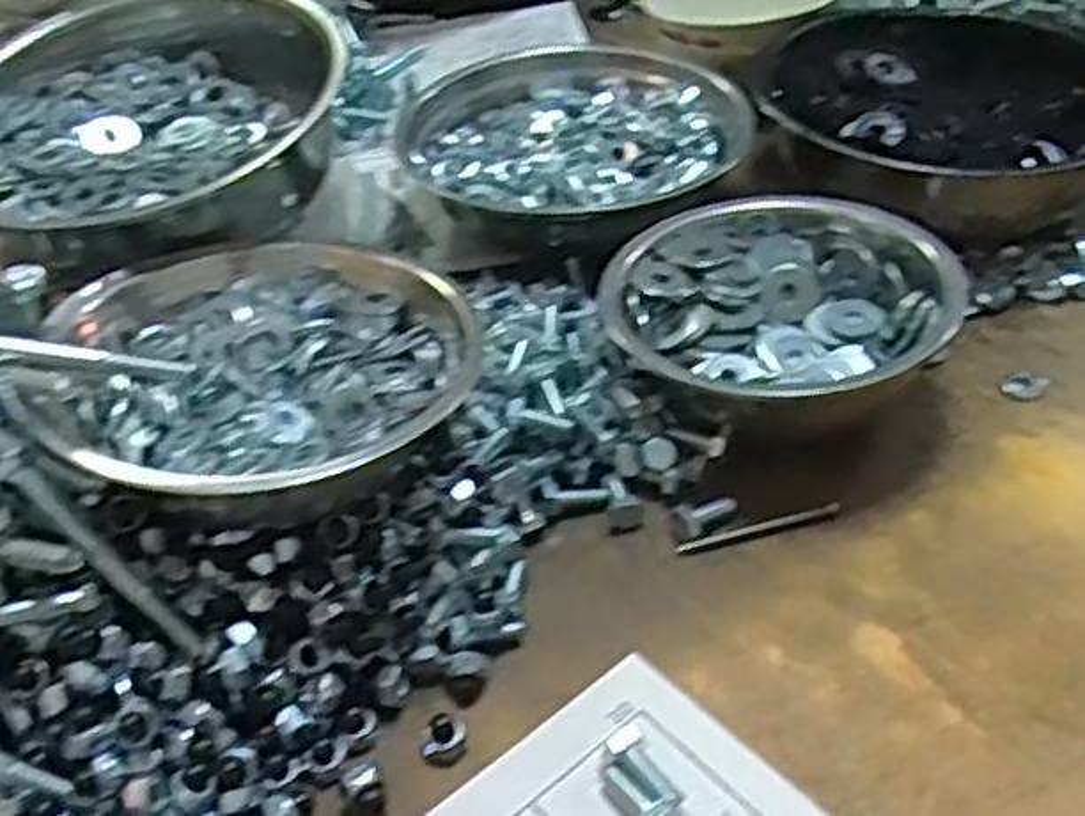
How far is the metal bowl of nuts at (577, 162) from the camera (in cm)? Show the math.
Opposite edges: (394, 155), (758, 123)
True span: about 23.6 cm
Span in the image = sqrt((758 - 394)^2 + (155 - 123)^2) = 365 px
Focal length: about 1130 px
Distance from the camera = focal length * true span / span in the image = 1130 * 23.6 / 365 = 73.1 cm
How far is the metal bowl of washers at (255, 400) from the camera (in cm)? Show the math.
Opposite edges: (0, 376), (480, 376)
True span: about 21.7 cm
Span in the image = 480 - 0 = 480 px
Distance from the camera = focal length * true span / span in the image = 1130 * 21.7 / 480 = 51.1 cm
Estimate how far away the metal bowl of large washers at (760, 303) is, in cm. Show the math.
Opposite edges: (595, 298), (965, 319)
True span: about 19.2 cm
Span in the image = sqrt((965 - 595)^2 + (319 - 298)^2) = 371 px
Distance from the camera = focal length * true span / span in the image = 1130 * 19.2 / 371 = 58.5 cm
